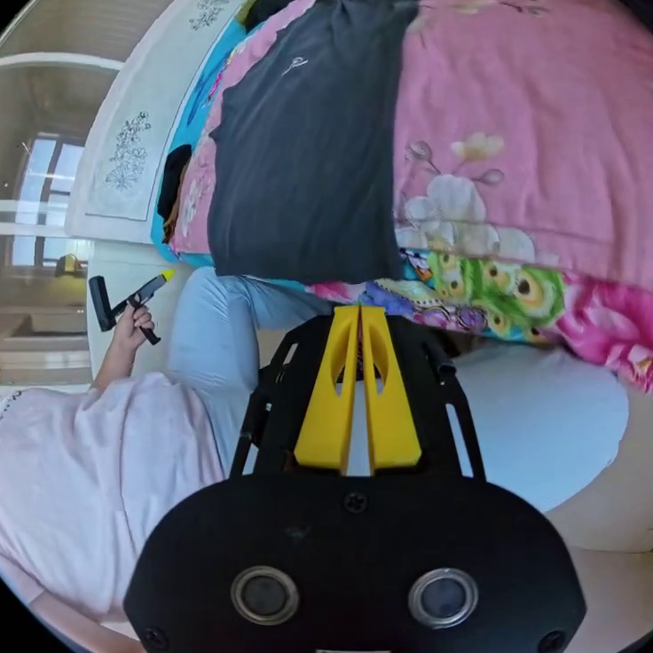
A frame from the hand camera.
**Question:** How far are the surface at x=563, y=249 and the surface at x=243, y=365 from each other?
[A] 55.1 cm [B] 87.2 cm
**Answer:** A

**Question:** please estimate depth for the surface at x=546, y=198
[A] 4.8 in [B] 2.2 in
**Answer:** A

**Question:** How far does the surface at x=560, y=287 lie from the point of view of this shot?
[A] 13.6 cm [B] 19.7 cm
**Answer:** A

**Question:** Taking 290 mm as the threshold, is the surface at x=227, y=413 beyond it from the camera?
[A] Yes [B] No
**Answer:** A

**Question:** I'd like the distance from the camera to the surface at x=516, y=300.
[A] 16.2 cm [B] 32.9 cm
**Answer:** A

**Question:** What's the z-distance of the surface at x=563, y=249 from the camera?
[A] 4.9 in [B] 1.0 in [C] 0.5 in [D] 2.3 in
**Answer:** A

